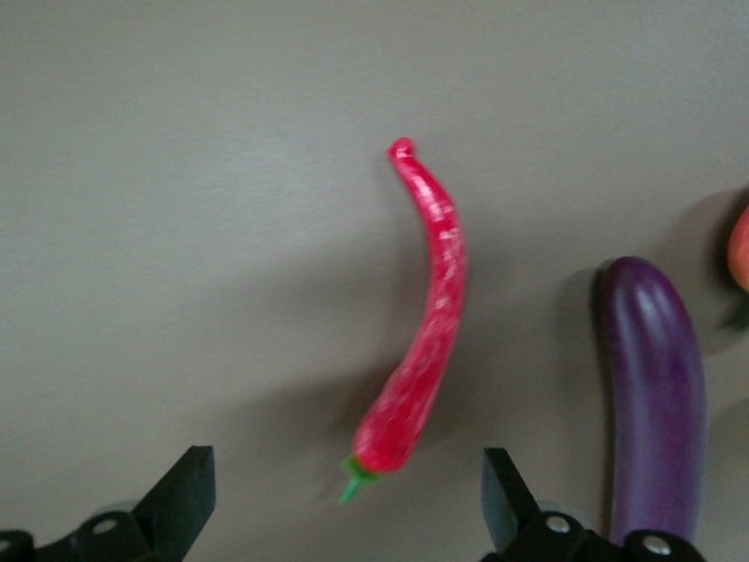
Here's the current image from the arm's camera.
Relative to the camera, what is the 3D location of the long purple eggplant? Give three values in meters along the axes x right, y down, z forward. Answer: (0.128, 0.026, 0.211)
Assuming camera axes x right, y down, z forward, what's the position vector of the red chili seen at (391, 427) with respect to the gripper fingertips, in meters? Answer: (0.016, 0.003, 0.043)
